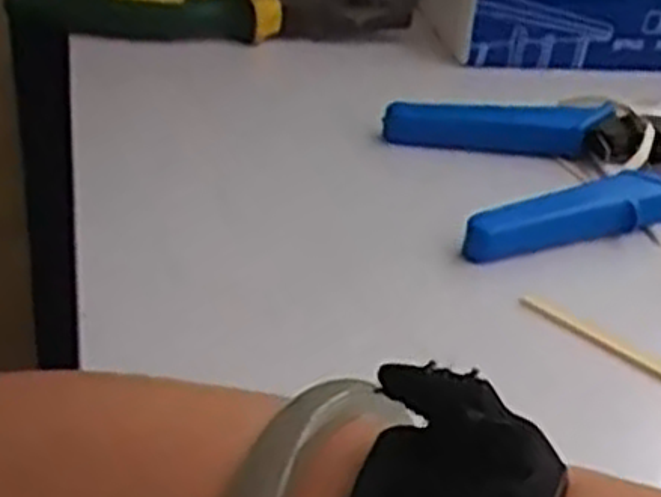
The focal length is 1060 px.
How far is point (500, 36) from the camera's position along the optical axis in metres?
0.543

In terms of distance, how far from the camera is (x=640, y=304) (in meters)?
0.380

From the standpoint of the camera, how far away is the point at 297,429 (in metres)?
0.198

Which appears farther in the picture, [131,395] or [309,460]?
[131,395]

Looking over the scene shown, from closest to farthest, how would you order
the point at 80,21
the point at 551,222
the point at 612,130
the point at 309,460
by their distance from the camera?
the point at 309,460
the point at 551,222
the point at 612,130
the point at 80,21

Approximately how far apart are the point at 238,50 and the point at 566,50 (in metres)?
0.169

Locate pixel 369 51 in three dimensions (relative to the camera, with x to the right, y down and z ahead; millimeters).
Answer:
(20, -98, 537)

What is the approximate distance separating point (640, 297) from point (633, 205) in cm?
4.5

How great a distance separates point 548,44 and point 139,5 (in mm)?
205

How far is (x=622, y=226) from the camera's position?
41.2cm

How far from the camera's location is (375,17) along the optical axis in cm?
55.2

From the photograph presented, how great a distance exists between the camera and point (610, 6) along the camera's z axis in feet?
1.795

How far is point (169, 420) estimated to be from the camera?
208 millimetres

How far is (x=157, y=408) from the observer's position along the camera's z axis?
0.693 ft

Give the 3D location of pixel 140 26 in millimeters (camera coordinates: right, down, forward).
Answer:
(-91, -106, 525)

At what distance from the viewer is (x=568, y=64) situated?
556 millimetres

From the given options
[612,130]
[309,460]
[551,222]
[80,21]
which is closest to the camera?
[309,460]

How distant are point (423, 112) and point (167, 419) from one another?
28.1cm

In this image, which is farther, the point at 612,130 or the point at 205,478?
the point at 612,130

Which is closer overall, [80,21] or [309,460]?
[309,460]

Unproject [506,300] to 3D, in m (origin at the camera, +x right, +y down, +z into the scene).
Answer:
(0.064, 0.019, 0.385)

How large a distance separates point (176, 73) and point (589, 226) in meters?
0.221

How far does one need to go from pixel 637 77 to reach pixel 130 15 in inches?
10.27
